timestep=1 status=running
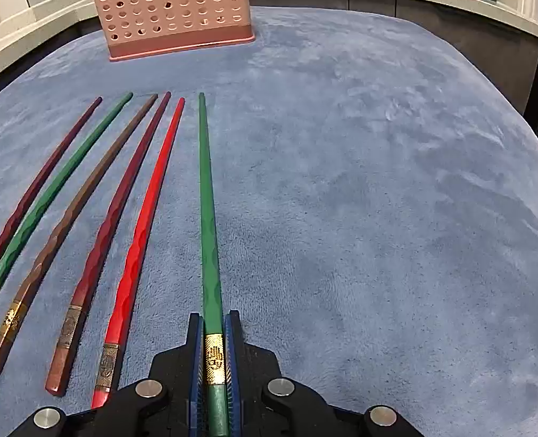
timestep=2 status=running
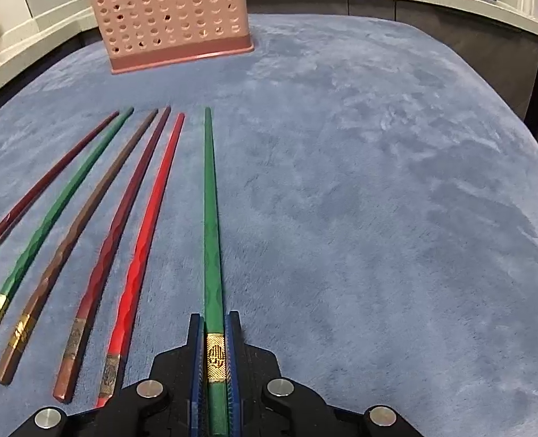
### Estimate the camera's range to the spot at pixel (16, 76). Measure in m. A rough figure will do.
Depth: 0.46 meters.

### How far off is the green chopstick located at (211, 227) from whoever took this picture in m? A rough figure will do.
0.17 meters, roughly.

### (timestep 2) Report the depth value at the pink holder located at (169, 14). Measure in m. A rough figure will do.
0.31 meters or so.

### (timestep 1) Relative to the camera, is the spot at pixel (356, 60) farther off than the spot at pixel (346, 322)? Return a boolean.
true

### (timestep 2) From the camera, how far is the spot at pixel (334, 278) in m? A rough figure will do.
0.15 meters, roughly.

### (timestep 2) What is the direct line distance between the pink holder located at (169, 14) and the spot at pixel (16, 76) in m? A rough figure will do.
Around 0.41 meters, point to point.

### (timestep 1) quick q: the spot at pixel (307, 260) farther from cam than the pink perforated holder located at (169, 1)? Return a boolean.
false

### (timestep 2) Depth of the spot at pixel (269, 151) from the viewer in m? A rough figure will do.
Estimated at 0.21 meters.

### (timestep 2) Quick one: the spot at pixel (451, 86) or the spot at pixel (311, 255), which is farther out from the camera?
The spot at pixel (451, 86), by depth.

